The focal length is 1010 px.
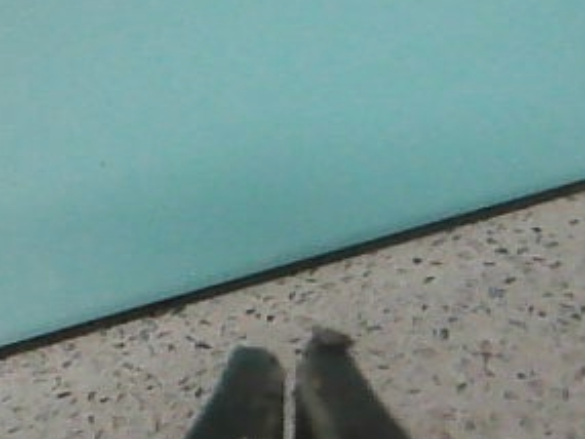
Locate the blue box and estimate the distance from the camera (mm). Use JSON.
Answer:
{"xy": [157, 56], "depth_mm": 162}

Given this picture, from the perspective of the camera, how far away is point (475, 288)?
0.625 ft

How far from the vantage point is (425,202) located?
0.20 metres

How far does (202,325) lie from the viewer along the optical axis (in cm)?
19.5

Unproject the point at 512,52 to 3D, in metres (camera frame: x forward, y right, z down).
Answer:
(0.178, 0.039, -0.029)

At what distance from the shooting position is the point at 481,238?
201 mm

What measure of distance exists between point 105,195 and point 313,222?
4.0cm

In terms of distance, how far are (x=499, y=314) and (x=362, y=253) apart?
0.03 m

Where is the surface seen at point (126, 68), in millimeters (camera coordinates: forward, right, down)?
(162, -27, -24)

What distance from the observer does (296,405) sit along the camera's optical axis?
3.94 inches

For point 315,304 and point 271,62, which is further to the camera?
point 315,304

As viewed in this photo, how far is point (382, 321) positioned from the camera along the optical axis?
0.19m

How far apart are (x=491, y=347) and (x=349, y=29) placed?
0.199 feet

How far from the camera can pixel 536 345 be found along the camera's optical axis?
17.7 centimetres

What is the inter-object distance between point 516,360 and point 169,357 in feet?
0.21

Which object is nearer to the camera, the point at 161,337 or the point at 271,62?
the point at 271,62

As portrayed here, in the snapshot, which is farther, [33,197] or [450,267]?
[450,267]

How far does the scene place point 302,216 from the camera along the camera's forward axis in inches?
7.50
